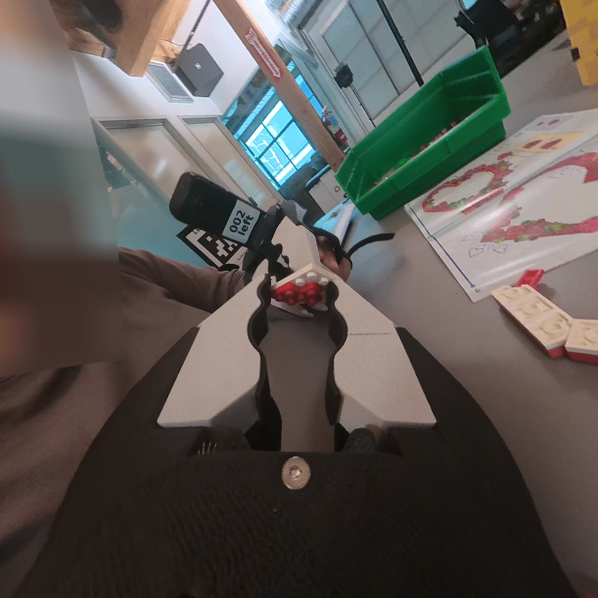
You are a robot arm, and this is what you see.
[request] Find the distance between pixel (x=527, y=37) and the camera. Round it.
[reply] Around 2.3 m.
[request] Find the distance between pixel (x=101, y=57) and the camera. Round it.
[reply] Around 2.5 m.
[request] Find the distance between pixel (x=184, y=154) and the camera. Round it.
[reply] Around 3.0 m.
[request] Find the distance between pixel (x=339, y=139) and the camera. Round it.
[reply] Around 2.7 m.
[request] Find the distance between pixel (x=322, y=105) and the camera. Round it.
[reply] Around 5.0 m.
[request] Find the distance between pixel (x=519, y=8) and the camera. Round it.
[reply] Around 2.4 m.
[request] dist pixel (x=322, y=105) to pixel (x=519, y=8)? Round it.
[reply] Roughly 3.3 m in a straight line.
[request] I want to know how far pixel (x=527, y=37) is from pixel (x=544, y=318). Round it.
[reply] Close to 3.7 m.
